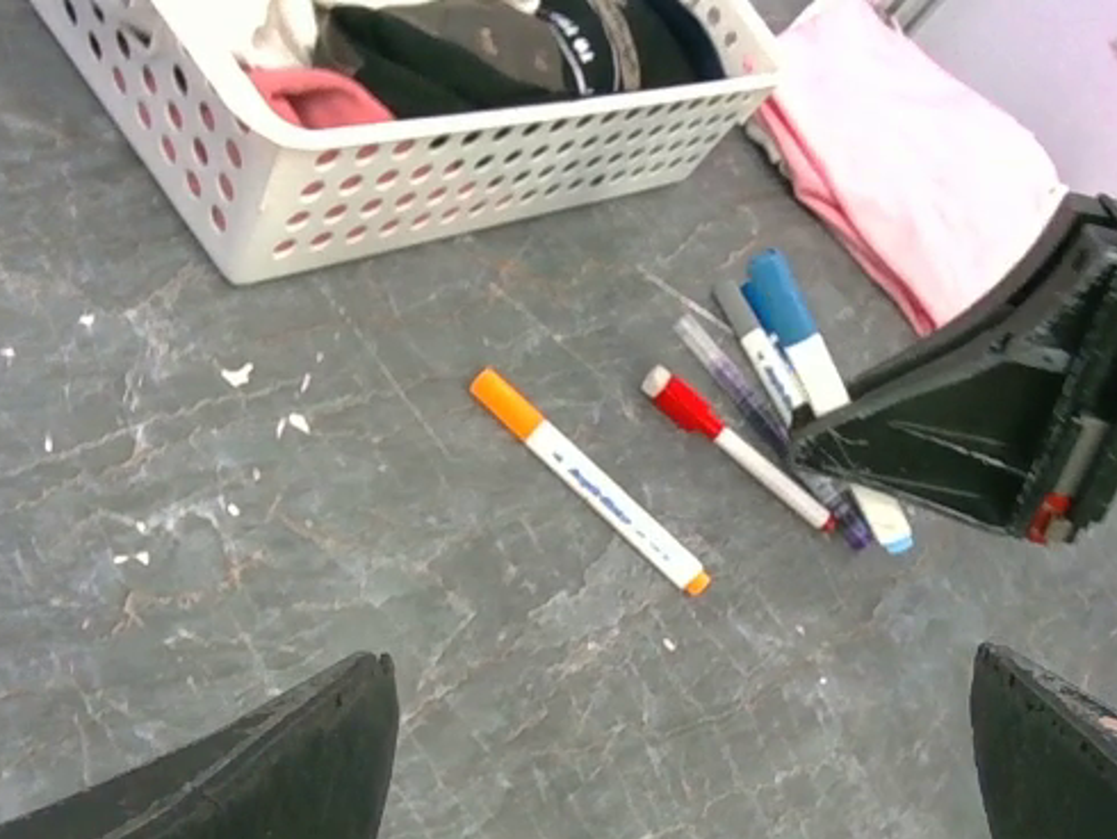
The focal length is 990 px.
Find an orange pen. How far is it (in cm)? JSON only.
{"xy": [591, 484], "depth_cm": 39.1}
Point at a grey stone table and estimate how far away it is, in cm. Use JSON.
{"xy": [53, 432], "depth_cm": 29.1}
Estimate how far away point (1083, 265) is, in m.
0.28
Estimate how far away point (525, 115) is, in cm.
34.9
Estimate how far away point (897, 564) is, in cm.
49.5
